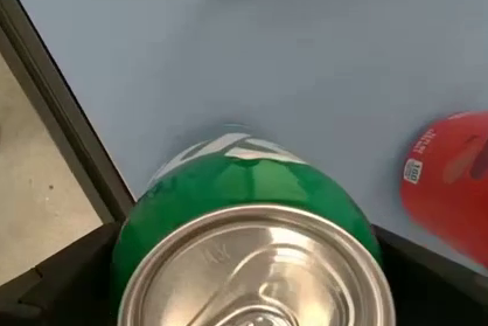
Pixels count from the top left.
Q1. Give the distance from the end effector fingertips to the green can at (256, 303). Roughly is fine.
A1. About 4 centimetres straight-line.

